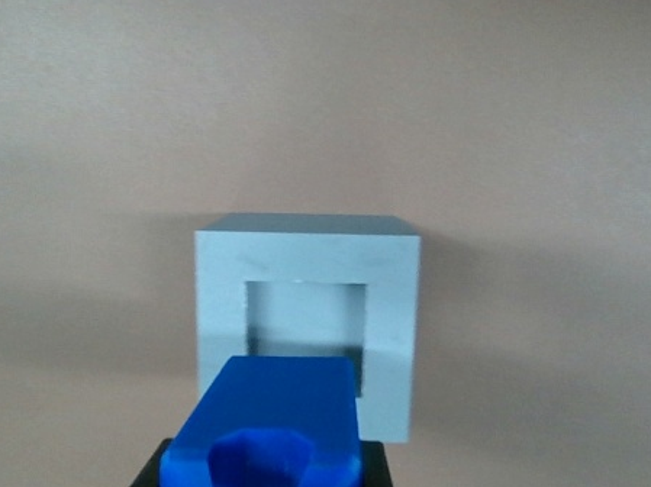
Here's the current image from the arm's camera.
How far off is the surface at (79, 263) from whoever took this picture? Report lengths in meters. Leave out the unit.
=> 0.309
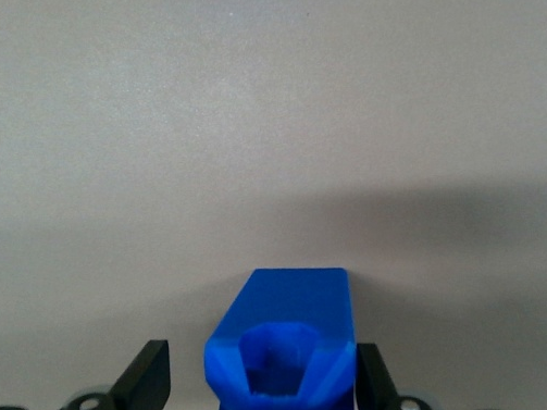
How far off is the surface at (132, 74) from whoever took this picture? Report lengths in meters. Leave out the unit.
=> 0.205
